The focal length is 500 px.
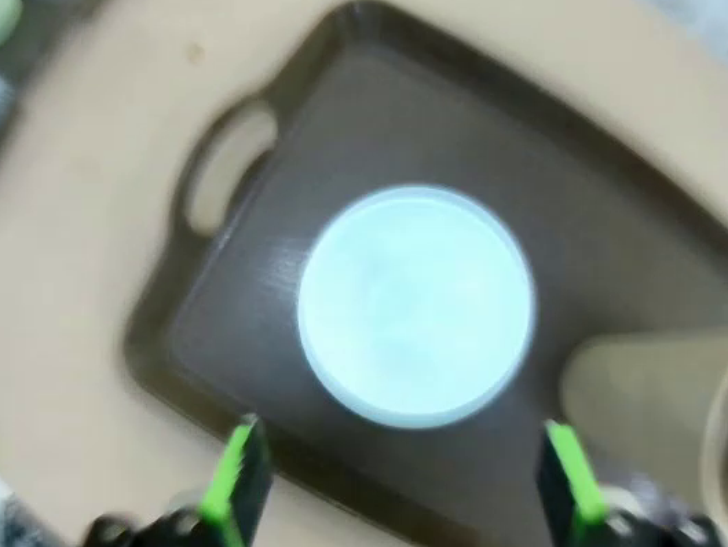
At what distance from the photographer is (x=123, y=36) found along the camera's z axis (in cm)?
31.1

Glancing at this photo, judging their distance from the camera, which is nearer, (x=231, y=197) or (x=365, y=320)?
(x=365, y=320)

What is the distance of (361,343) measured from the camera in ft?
0.782

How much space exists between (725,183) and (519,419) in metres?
0.243

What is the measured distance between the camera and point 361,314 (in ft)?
0.786

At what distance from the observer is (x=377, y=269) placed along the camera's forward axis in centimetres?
24.1

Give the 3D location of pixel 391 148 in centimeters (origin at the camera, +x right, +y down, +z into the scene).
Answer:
(1.6, -7.7, 30.2)

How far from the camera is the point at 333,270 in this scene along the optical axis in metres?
0.241

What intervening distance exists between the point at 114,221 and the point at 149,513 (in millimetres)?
195

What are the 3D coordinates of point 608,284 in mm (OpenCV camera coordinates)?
(158, 6, 296)

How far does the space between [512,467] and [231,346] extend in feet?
0.623

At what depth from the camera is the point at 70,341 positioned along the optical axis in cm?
29.5

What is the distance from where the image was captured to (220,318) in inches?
11.57

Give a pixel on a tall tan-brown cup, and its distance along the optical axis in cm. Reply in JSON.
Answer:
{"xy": [692, 419], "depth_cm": 14.2}

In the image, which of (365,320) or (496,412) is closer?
(365,320)

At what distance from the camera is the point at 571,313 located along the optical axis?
0.964 feet

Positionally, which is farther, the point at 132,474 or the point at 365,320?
the point at 132,474

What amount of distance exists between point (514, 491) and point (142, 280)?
0.273m
